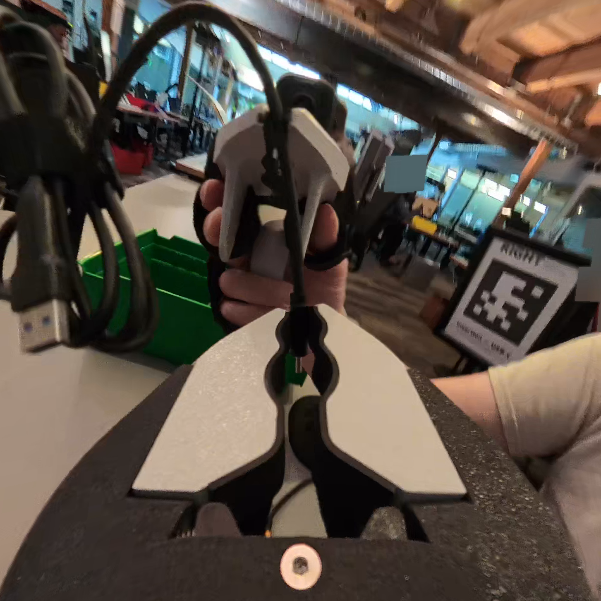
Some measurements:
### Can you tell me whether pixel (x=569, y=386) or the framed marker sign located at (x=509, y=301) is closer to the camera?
Pixel (x=569, y=386), it seems.

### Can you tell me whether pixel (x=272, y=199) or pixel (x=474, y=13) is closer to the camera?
Pixel (x=272, y=199), it seems.

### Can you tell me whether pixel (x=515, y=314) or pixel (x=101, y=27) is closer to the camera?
Pixel (x=515, y=314), it seems.

